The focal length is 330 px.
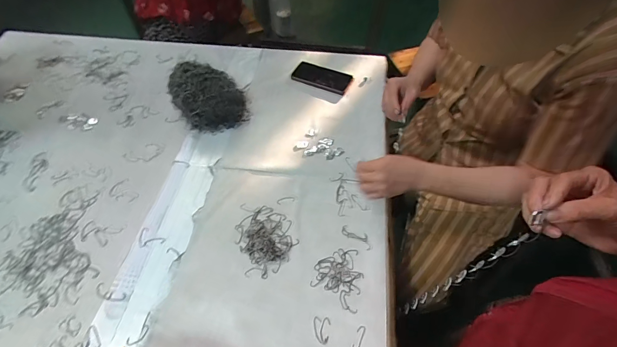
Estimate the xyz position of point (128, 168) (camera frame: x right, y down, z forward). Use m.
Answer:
(-0.407, -0.010, 0.750)

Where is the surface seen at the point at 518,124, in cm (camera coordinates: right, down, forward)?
(40.3, -9.5, 63.5)

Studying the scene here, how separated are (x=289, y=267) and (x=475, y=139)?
1.536 feet

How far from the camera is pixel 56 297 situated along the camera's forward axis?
587mm

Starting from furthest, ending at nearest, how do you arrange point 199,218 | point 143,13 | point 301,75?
point 143,13, point 301,75, point 199,218

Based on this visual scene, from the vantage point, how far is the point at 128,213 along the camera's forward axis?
26.97 inches

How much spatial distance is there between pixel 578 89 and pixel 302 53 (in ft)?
2.241

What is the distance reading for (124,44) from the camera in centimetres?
105.7

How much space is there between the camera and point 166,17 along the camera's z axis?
1.098m

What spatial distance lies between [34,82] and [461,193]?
3.710 feet

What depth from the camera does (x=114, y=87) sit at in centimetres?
90.9

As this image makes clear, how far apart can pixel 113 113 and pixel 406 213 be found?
1.094m

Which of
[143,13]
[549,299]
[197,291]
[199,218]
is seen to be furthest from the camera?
[143,13]

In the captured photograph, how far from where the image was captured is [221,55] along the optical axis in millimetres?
993

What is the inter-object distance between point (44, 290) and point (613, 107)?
38.75 inches

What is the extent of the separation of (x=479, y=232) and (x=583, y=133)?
329 millimetres

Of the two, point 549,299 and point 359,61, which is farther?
point 359,61

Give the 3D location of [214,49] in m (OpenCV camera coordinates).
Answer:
(-0.280, -0.371, 0.989)

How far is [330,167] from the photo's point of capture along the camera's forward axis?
2.452 feet

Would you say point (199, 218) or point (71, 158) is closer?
point (199, 218)

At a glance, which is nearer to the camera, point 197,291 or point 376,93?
point 197,291

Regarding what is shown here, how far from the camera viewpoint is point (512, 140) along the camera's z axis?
66.7cm

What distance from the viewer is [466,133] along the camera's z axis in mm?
700
